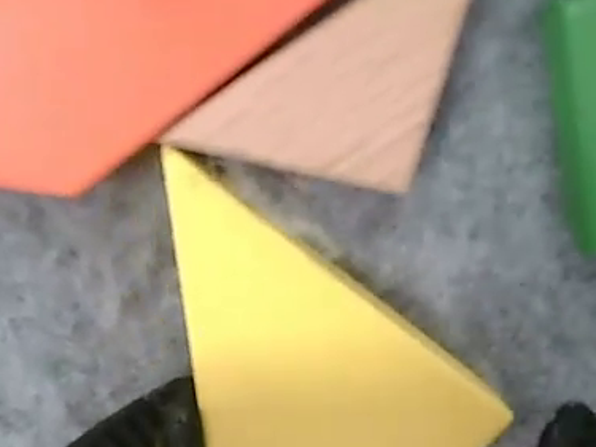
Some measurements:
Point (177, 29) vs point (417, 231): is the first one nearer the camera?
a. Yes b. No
a
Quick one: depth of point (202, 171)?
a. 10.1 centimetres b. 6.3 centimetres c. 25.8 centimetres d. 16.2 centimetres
a
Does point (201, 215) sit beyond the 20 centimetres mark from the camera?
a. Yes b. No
b
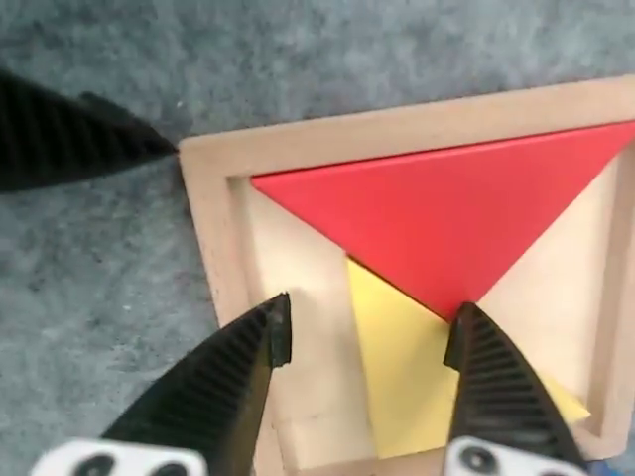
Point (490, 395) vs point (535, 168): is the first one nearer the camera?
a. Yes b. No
a
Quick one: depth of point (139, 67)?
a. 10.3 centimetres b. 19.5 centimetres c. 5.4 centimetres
a
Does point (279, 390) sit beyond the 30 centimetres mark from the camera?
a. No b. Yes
a
